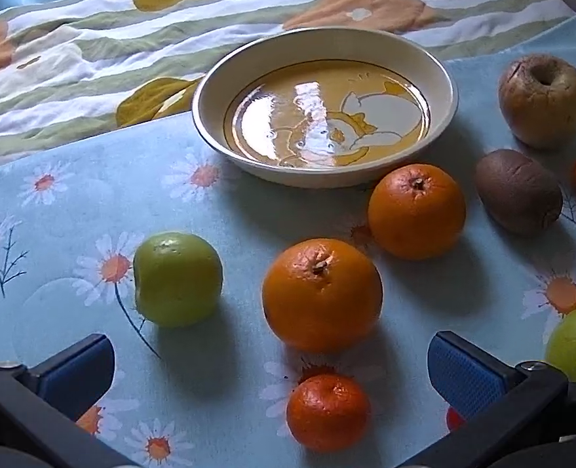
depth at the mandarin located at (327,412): 205 mm.
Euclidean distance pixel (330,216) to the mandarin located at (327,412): 144 mm.
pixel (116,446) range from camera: 229 mm.
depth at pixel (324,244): 244 mm.
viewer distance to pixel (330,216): 317 mm.
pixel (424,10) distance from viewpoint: 857 mm.
